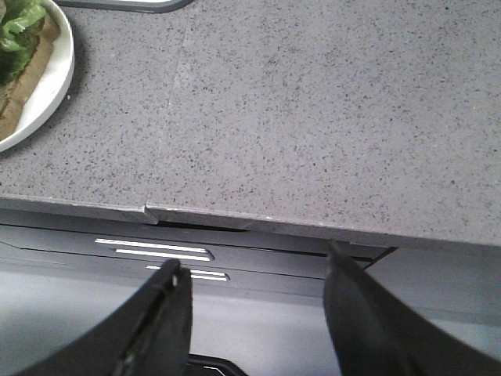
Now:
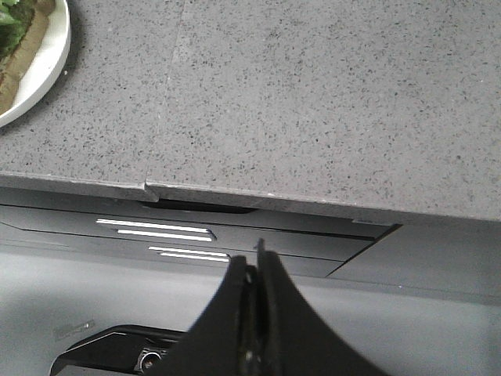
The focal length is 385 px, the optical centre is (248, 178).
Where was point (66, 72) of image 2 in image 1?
[69, 97]
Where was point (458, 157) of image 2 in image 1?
[452, 181]
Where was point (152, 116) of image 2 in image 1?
[153, 140]
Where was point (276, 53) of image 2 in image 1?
[274, 79]
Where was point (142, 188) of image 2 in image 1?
[142, 211]
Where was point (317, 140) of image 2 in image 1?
[314, 164]
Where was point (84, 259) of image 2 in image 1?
[82, 277]
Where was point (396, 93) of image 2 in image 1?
[391, 119]
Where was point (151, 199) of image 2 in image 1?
[151, 221]
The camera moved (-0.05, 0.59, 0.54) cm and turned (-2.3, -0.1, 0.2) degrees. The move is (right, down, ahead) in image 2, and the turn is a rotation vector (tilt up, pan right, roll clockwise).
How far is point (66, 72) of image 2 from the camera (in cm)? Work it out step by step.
Same point in image 1: (69, 97)
Lens distortion: small
With the camera's turn undone = (69, 97) rotated by (2.3, 0.1, -0.2) degrees = (68, 81)
Disparity in y = 81 − 72 = 9 px, too small to triangulate
Estimated depth ≈ 33.2 cm
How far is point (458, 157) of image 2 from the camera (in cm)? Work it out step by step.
Same point in image 1: (452, 181)
Lens distortion: small
With the camera's turn undone = (452, 181) rotated by (2.3, 0.1, -0.2) degrees = (453, 165)
Disparity in y = 165 − 157 = 8 px, too small to triangulate
Estimated depth ≈ 28.7 cm
